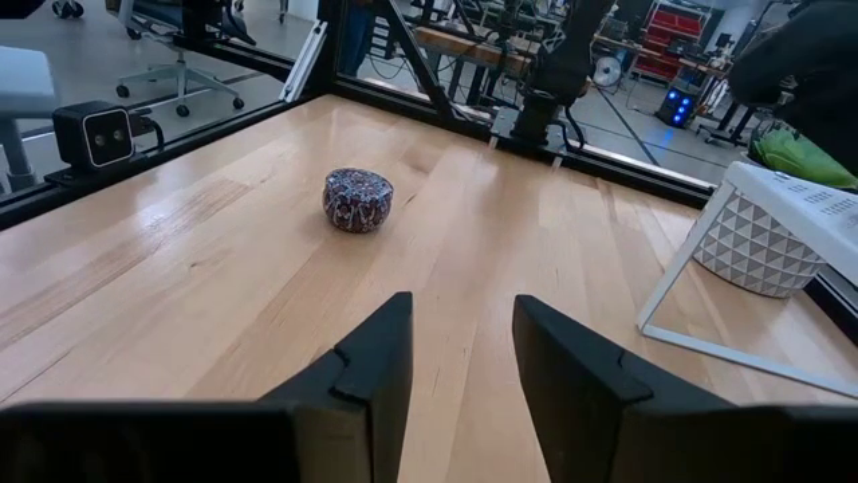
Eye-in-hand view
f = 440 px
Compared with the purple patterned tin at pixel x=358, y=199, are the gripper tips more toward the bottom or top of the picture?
The gripper tips are nearer the bottom of the picture than the purple patterned tin at pixel x=358, y=199.
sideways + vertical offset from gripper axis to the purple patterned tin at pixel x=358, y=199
The sideways and vertical offset from the gripper's axis to the purple patterned tin at pixel x=358, y=199 is 2.7in left and 1.6in down.
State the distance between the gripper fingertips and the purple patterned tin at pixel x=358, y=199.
Around 10.8in to the purple patterned tin at pixel x=358, y=199.
